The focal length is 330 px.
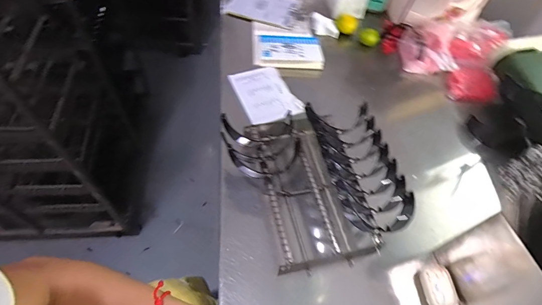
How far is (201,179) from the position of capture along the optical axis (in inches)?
62.14

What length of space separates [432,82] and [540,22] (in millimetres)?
527

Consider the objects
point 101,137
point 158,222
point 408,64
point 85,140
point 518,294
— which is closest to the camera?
point 518,294

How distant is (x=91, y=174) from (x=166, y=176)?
1.587 ft

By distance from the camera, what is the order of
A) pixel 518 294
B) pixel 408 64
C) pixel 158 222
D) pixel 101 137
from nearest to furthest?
pixel 518 294
pixel 408 64
pixel 101 137
pixel 158 222

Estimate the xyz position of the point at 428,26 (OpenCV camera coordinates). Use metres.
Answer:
(0.473, -0.378, 0.986)

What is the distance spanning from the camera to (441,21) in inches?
39.08

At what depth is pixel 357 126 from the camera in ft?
2.372

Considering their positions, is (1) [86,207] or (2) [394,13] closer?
(2) [394,13]

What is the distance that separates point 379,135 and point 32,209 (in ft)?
4.102

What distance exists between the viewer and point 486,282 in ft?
1.938

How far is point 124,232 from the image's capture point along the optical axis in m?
1.400

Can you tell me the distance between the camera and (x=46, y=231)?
136.2 cm

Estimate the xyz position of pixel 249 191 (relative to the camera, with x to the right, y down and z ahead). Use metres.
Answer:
(-0.048, 0.088, 0.734)

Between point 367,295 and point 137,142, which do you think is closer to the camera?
point 367,295

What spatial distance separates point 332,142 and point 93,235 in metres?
1.210

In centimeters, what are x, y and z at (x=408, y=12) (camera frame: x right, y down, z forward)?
(41.7, -42.6, 100.0)

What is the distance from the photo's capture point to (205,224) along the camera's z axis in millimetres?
1496

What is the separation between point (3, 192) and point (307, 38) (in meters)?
1.134

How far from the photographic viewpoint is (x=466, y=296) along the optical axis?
59.9 cm

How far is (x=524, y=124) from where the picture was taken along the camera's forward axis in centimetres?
73.9

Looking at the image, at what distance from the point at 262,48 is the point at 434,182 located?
591 mm

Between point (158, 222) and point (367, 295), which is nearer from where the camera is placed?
point (367, 295)
